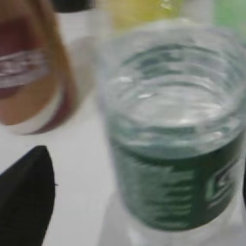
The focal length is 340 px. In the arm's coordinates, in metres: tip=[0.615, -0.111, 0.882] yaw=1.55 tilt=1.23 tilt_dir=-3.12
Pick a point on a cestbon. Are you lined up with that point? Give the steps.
Cestbon: at (175, 134)
Spot straight below the gripper: (150, 172)
Offset right in the picture ~ 0.010 m
Offset up in the picture ~ -0.002 m
Picture right, in the arm's axes = (cos(yaw), sin(yaw)) = (cos(1.55), sin(1.55)) = (0.021, 1.000)
Picture up, in the arm's axes = (-sin(yaw), cos(yaw)) = (-1.000, 0.021)
Move = offset right * picture right + offset up * picture up = 0.010 * (0.021, 1.000) + (-0.002) * (-1.000, 0.021) = (0.002, 0.010) m
Goal = tip + move = (0.615, -0.111) + (0.002, 0.010) = (0.617, -0.101) m
Distance to move = sqrt(0.002**2 + 0.010**2) = 0.010 m
Lined up (within 0.02 m)? 0.010 < 0.02, so yes
